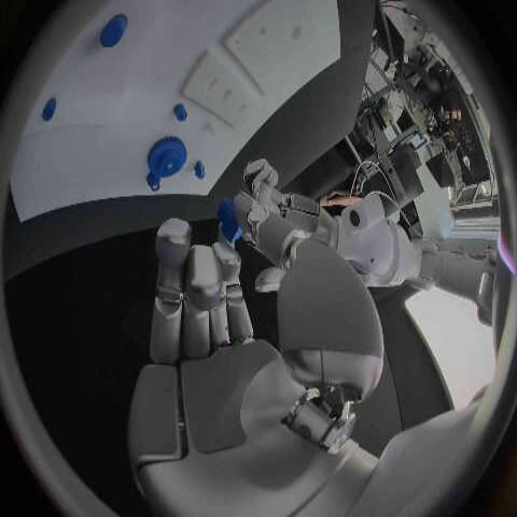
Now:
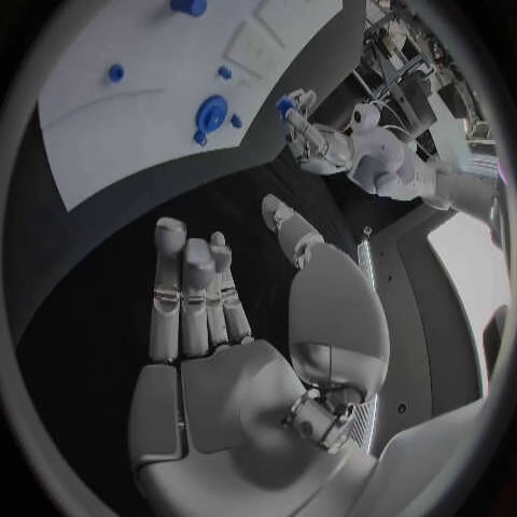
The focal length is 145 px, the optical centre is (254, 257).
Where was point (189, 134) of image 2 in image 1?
[140, 174]
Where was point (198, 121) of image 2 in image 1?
[150, 162]
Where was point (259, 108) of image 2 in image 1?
[229, 160]
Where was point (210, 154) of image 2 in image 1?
[168, 198]
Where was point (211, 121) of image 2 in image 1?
[164, 165]
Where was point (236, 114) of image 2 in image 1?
[201, 162]
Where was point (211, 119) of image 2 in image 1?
[164, 163]
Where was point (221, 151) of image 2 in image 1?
[184, 198]
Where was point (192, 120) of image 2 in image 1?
[143, 160]
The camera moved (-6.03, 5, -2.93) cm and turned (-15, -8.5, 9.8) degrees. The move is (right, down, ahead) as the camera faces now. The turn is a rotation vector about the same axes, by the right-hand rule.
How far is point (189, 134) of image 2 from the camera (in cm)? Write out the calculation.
Same point in image 1: (140, 174)
Lens distortion: too large to triangulate
Depth by eye ≈ 19.7 cm
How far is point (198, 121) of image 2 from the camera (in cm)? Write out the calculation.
Same point in image 1: (150, 162)
Lens distortion: too large to triangulate
Depth by eye ≈ 18.1 cm
